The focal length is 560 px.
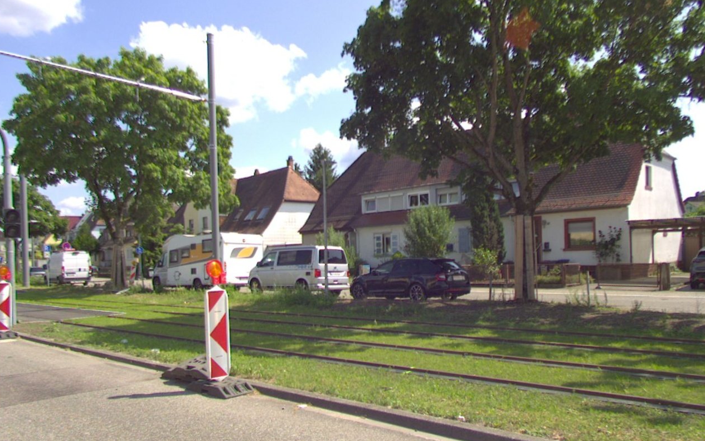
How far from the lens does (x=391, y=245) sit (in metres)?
35.7

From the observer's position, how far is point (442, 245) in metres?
29.5

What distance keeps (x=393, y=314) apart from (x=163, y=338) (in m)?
6.06

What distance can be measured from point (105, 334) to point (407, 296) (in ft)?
29.1

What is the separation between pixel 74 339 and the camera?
39.1 ft

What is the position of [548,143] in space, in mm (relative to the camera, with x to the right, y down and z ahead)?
(6337, -2397, 18229)

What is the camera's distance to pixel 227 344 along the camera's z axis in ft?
35.5

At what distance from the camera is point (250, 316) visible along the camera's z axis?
1668 cm

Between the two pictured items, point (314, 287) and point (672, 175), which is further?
point (672, 175)

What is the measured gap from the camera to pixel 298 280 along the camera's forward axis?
2131 cm

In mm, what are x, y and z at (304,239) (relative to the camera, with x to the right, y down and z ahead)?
(-3638, 1408, 41590)

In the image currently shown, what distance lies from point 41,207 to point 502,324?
5455 centimetres

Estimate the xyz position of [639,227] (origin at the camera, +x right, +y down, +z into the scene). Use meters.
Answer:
(13.26, 0.33, 25.83)

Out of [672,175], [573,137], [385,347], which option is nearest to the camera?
[385,347]

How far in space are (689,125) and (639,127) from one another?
1854mm

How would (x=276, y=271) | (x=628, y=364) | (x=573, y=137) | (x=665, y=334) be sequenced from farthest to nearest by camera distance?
1. (x=276, y=271)
2. (x=573, y=137)
3. (x=665, y=334)
4. (x=628, y=364)

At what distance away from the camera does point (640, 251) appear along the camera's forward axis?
2683 centimetres

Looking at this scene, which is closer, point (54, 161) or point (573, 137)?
point (573, 137)

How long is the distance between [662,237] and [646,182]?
3409 mm

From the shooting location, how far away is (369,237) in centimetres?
3711

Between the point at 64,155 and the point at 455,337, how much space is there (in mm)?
30710

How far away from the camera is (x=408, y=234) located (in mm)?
30008

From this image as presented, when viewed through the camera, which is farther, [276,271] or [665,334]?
[276,271]
